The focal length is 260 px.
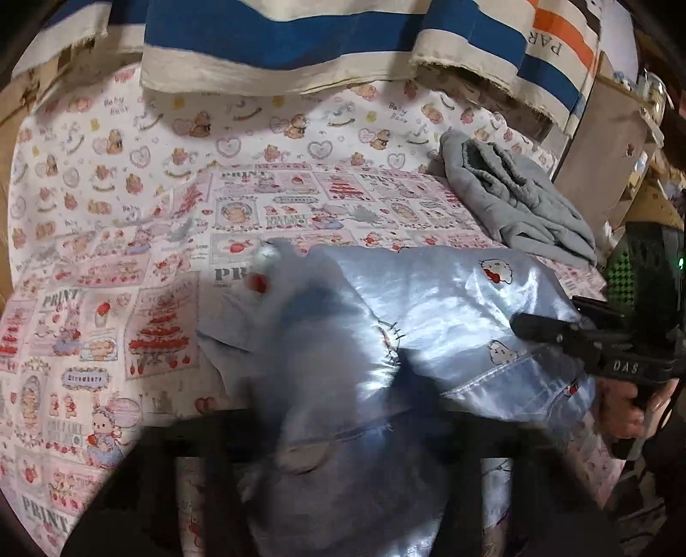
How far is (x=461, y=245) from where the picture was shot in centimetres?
25.7

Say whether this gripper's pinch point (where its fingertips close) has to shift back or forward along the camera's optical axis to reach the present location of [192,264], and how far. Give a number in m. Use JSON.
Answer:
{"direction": "forward", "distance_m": 0.031}

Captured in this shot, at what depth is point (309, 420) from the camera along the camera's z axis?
8.6 centimetres

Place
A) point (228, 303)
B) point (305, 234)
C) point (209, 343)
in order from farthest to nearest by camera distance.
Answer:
point (305, 234) → point (228, 303) → point (209, 343)

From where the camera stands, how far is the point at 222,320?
0.134 meters

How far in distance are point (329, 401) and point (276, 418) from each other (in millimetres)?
21

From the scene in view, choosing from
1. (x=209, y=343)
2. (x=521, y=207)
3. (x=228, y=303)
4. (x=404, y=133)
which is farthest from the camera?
(x=404, y=133)

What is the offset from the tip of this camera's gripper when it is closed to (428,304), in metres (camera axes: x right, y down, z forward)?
(0.047, -0.025, 0.005)

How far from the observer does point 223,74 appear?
16.5cm

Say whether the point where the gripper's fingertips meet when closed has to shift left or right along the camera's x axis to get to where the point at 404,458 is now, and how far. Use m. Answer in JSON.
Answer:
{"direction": "right", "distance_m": 0.024}

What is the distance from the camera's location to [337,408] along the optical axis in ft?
0.291

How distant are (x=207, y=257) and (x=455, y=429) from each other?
17.6cm

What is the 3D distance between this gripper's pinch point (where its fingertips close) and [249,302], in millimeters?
60

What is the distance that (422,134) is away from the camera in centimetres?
35.6

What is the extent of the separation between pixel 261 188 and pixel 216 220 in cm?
7.4

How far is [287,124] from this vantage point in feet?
0.977

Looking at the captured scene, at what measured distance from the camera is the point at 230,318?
0.135 metres

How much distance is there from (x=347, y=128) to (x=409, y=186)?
0.404 ft

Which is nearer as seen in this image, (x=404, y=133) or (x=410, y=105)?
(x=410, y=105)

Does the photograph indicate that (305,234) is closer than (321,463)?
No

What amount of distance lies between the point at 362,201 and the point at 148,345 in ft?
0.781

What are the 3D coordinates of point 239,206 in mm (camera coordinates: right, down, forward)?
(-93, -72, 220)

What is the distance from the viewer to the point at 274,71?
0.586 feet

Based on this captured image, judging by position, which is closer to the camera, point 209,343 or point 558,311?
point 209,343

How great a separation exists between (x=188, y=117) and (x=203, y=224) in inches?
7.21

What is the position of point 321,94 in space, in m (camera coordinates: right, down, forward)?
(-0.026, -0.247, 0.274)

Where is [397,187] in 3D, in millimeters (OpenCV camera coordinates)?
(73, -129, 324)
